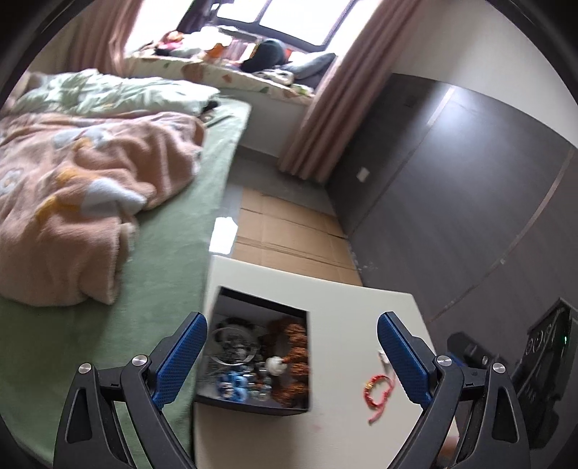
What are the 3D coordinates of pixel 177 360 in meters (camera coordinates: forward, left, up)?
(0.074, 0.046, -0.045)

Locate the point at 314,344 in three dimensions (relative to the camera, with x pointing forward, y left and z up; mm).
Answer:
(284, -33, -128)

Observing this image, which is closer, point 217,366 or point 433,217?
point 217,366

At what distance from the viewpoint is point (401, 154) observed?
1034 mm

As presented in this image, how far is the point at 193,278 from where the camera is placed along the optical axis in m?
0.28

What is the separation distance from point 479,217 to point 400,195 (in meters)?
0.47

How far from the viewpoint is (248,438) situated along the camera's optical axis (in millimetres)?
163

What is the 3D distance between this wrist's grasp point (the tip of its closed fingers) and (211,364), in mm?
132

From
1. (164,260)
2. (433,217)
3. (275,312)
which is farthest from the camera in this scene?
(433,217)

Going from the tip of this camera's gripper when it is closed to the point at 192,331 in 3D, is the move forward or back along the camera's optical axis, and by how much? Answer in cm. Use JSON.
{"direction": "back", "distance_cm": 3.9}

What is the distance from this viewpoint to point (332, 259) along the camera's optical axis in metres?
1.19

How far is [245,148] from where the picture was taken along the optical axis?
157.4 centimetres

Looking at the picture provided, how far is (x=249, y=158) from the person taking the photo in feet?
5.31

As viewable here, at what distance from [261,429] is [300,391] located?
0.07 m

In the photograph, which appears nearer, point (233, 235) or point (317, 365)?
point (317, 365)

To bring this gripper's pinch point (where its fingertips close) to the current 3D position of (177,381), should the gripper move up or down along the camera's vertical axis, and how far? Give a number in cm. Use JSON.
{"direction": "down", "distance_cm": 1.9}

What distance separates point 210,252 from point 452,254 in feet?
2.68

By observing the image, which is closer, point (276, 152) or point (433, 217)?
point (433, 217)

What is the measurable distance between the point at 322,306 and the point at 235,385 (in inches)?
7.65

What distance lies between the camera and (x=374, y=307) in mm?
385

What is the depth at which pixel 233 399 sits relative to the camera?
0.562ft

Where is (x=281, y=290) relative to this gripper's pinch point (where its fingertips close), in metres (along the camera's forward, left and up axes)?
(0.196, 0.013, -0.024)

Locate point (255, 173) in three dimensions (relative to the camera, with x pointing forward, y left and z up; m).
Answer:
(1.512, 0.251, 0.551)

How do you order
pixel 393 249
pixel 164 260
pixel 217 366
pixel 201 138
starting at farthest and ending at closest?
pixel 393 249
pixel 201 138
pixel 164 260
pixel 217 366

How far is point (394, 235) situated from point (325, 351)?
2.892 feet

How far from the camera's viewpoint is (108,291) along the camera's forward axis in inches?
6.95

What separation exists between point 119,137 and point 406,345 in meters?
0.46
